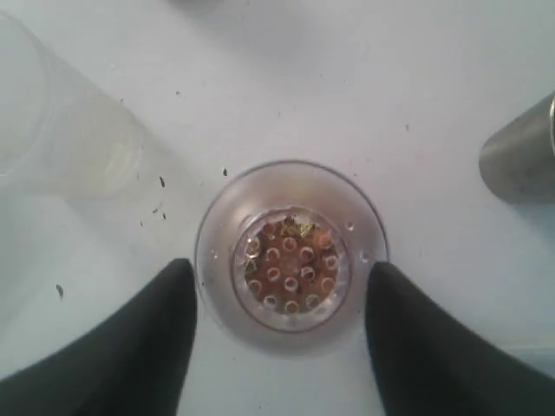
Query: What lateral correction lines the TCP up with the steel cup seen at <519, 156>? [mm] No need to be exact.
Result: 155 mm to the right
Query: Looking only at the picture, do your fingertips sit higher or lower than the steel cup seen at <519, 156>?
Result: lower
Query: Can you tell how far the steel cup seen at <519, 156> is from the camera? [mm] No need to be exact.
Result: 274 mm
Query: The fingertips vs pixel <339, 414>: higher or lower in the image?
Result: higher
